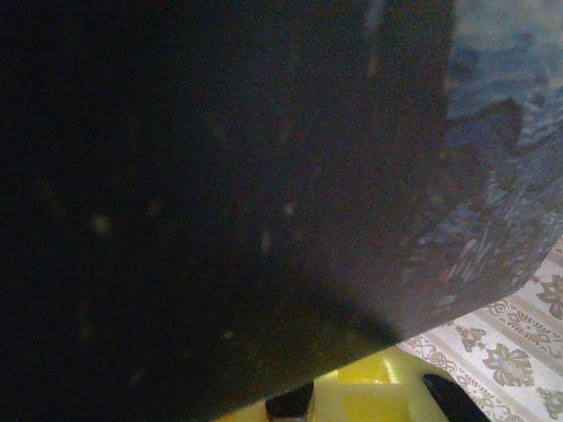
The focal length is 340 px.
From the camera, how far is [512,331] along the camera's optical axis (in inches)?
21.85

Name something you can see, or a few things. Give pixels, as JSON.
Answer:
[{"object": "blue painted tin", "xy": [501, 132]}]

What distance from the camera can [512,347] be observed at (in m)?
0.55

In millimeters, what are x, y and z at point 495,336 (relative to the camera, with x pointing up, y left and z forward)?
(-209, -353, 568)

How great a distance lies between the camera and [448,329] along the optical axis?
2.000 feet

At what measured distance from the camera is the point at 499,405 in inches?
21.75

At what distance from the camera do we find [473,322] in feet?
1.93

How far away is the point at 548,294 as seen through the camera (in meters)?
0.53

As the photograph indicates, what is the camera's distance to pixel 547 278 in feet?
1.76

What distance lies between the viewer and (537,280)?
0.55 meters
